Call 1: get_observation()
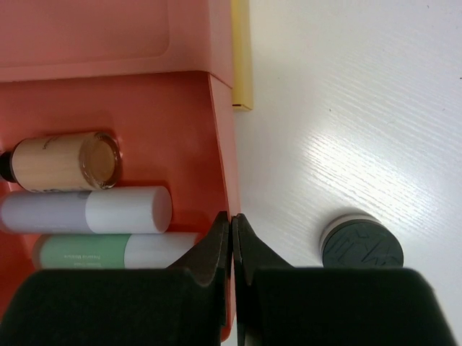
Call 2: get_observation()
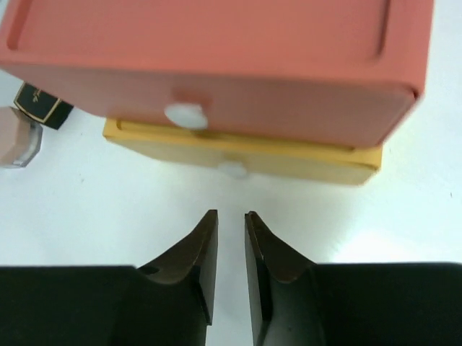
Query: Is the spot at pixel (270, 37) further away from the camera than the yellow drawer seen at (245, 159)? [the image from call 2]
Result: No
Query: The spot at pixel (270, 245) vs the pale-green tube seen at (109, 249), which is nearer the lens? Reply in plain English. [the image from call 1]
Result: Checking the spot at pixel (270, 245) against the pale-green tube seen at (109, 249), the one with less depth is the pale-green tube seen at (109, 249).
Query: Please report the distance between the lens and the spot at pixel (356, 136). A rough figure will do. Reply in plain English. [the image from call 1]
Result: The spot at pixel (356, 136) appears at a camera distance of 9in.
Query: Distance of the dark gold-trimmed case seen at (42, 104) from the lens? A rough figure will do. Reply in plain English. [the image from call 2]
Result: From where the picture was taken, the dark gold-trimmed case seen at (42, 104) is about 12in away.
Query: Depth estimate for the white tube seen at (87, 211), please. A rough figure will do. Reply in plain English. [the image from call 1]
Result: Seen from the camera, the white tube seen at (87, 211) lies at a depth of 7in.
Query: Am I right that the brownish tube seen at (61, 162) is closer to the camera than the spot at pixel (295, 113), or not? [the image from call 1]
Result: Yes
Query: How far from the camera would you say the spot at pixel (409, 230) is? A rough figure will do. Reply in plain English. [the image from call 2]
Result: The depth of the spot at pixel (409, 230) is 8in.
